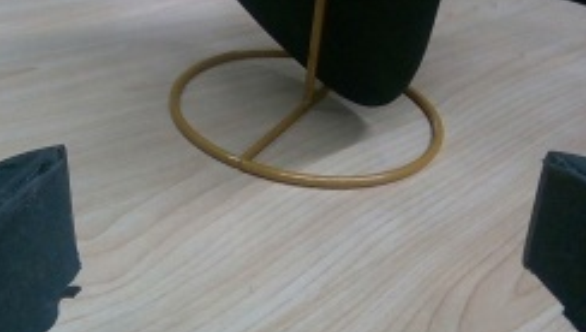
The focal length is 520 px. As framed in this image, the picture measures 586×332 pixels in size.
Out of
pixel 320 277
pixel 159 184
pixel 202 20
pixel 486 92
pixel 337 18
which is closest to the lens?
pixel 320 277

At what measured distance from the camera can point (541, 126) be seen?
33.6 cm

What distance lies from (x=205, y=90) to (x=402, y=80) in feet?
0.387

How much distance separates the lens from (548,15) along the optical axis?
55.3 centimetres

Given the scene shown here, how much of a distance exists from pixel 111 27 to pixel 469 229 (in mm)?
292

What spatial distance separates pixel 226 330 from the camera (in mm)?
177

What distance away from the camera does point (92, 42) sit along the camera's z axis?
0.358 metres

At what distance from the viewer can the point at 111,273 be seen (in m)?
0.190

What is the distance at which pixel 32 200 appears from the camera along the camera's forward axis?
0.079m

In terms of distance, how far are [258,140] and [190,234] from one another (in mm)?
76

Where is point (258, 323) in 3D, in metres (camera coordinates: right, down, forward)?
(-0.012, 0.055, 0.182)

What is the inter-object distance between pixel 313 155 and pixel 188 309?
0.118 m

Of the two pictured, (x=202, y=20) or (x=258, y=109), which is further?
(x=202, y=20)

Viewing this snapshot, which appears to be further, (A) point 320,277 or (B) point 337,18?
(B) point 337,18

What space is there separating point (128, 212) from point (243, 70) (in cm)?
15.9

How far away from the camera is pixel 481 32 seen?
1.577ft

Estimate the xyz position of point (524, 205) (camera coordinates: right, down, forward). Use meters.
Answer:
(0.112, 0.019, 0.263)

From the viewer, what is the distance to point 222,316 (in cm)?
18.2

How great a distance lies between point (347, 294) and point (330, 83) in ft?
0.416

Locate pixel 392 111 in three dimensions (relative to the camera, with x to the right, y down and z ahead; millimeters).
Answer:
(61, -33, 326)

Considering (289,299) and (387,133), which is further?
(387,133)

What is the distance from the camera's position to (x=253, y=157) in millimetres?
264

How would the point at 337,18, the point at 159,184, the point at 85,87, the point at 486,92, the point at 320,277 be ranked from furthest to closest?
the point at 486,92 > the point at 85,87 > the point at 337,18 > the point at 159,184 > the point at 320,277
